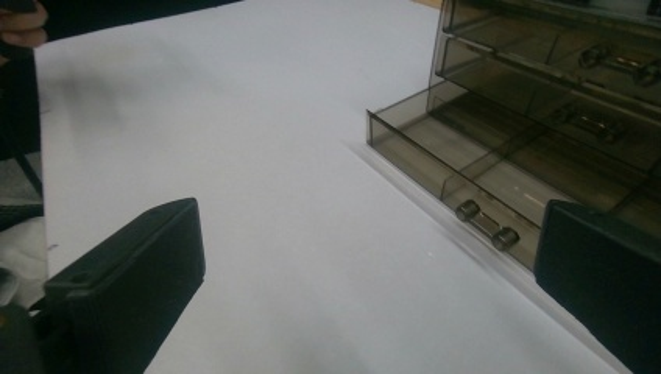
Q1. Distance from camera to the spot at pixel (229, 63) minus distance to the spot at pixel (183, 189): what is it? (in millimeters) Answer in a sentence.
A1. How much farther the spot at pixel (229, 63) is than the spot at pixel (183, 189) from the camera: 151 mm.

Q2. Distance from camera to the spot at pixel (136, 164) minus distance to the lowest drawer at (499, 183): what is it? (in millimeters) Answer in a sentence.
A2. How much farther the spot at pixel (136, 164) is than the lowest drawer at (499, 183) from the camera: 37 mm.

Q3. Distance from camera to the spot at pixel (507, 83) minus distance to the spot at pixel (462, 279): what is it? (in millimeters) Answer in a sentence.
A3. How much farther the spot at pixel (507, 83) is than the spot at pixel (462, 279) from the camera: 40 mm.

